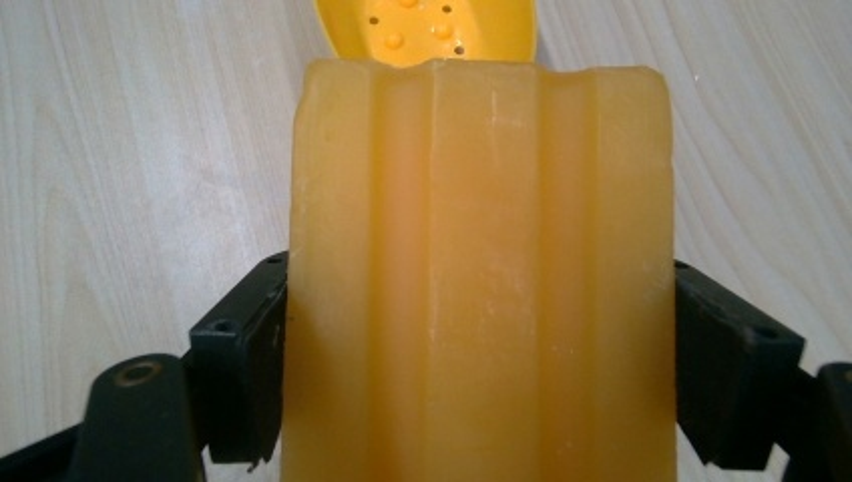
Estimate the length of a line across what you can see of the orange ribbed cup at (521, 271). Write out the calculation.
Actual size ≈ 6.7 cm
Opposite edges: (288, 271), (672, 271)
Size in the image = 672 − 288 = 384 px
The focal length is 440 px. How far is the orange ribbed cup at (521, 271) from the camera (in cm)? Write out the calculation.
Depth = focal length × actual size ÷ size in the image = 440 × 6.7 ÷ 384 = 7.7 cm
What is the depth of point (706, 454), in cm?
7.1
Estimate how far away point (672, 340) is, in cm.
7.6
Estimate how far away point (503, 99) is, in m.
0.07
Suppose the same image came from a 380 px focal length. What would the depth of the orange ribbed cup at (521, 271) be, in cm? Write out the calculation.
Depth = focal length × actual size ÷ size in the image = 380 × 6.7 ÷ 384 = 6.6 cm
